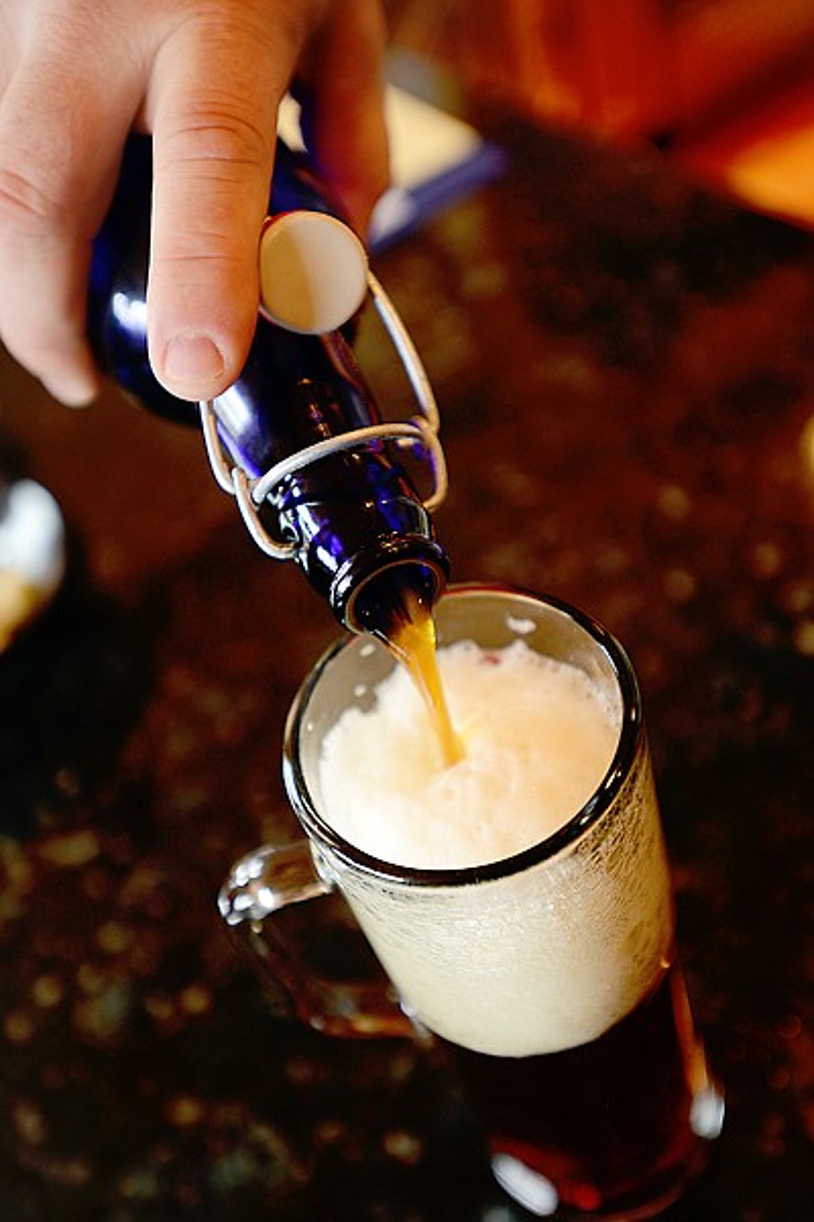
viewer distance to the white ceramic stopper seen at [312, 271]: 452mm
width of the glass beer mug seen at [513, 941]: 89mm
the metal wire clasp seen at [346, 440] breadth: 50mm
